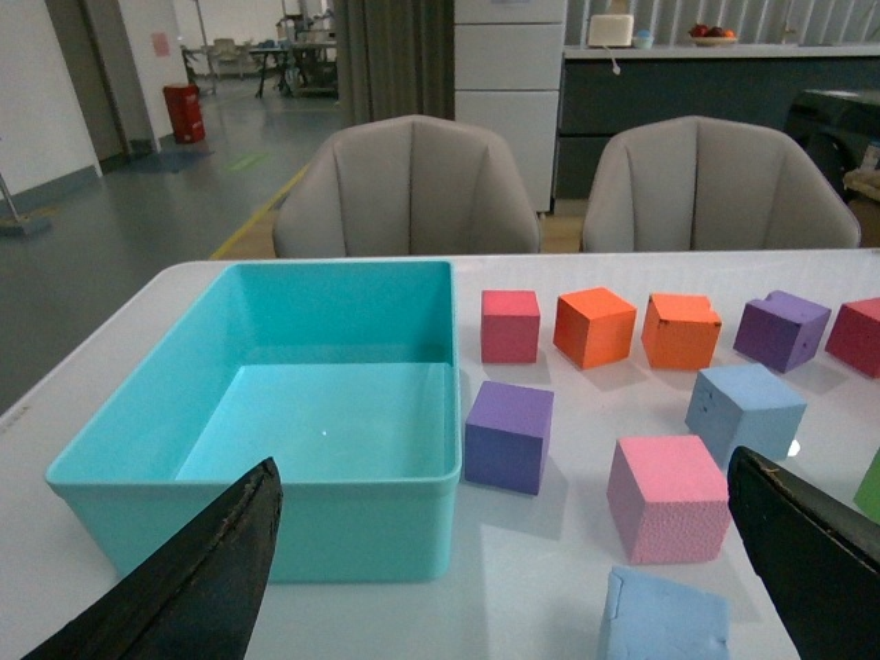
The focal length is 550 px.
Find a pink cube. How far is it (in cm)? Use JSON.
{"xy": [512, 315], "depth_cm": 55.8}
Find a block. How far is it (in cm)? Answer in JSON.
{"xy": [509, 420], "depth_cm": 40.6}
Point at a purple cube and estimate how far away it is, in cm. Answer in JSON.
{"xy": [780, 326], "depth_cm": 54.8}
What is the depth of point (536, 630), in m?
0.33
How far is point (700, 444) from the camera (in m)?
0.38
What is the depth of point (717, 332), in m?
0.54
